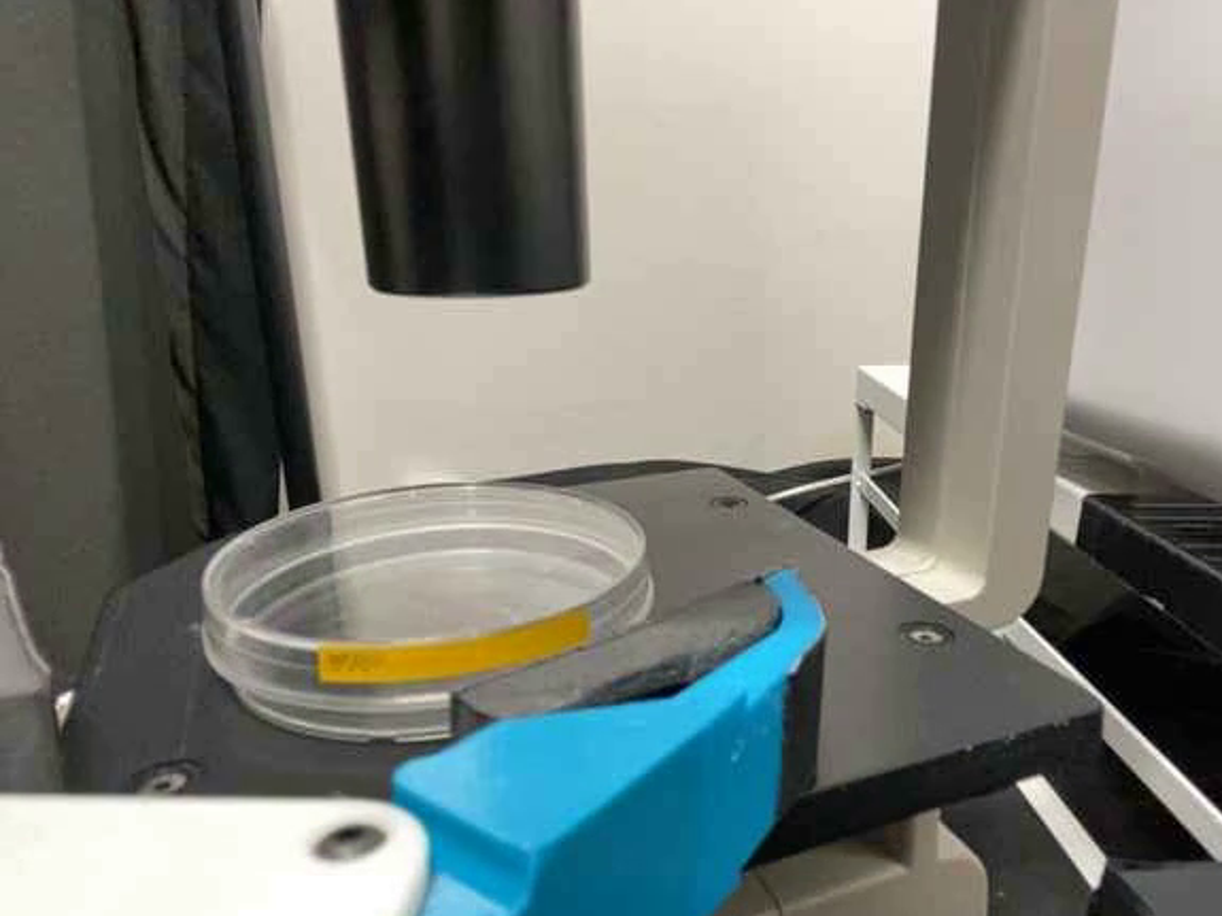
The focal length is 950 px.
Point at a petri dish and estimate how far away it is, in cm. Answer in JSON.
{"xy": [355, 606], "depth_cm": 20.9}
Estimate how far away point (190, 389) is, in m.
0.918
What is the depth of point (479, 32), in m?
0.172
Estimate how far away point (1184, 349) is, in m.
0.369
